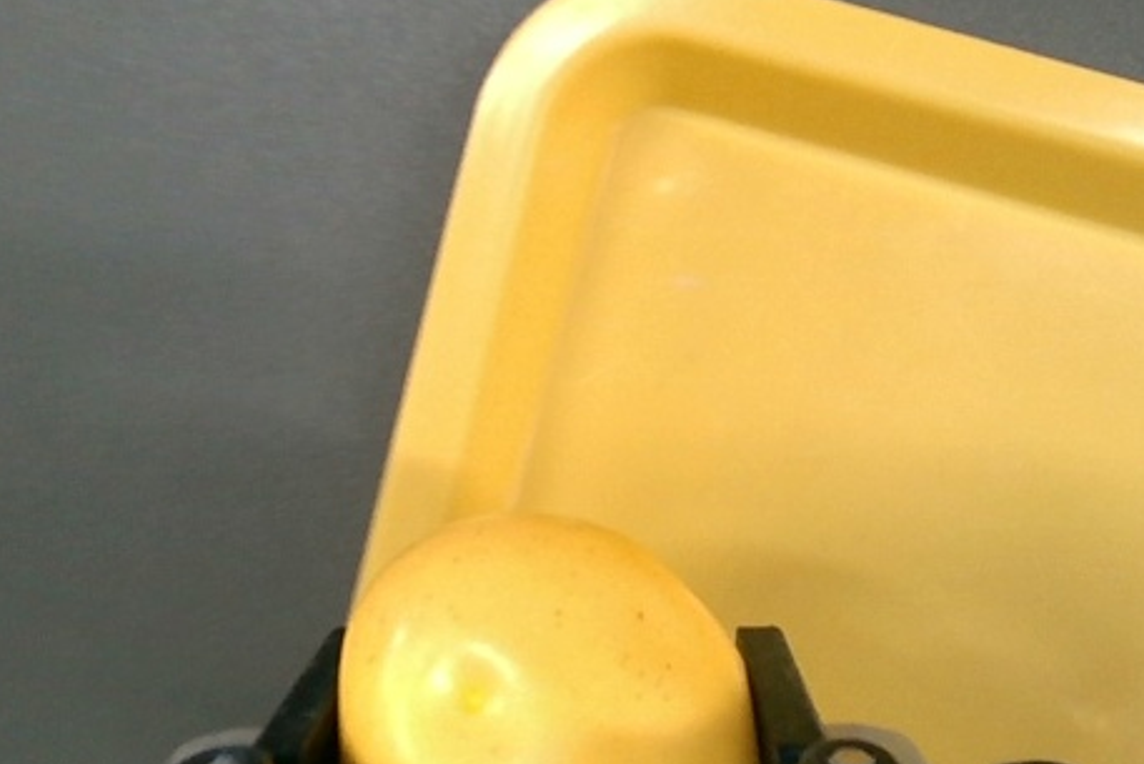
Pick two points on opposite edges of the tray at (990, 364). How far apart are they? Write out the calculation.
Real size: about 14.9 cm
Edge pixels: (888, 725), (1064, 67)
Apparent size = sqrt((1064 - 888)^2 + (725 - 67)^2) = 681 px
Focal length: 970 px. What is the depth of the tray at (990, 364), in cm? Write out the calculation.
Distance = focal length * real size / apparent size = 970 * 14.9 / 681 = 21.2 cm
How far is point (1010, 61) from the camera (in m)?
0.186
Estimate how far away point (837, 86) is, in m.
0.195
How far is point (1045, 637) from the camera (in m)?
0.221
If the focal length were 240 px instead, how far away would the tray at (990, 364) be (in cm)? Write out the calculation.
Distance = focal length * real size / apparent size = 240 * 14.9 / 681 = 5.3 cm
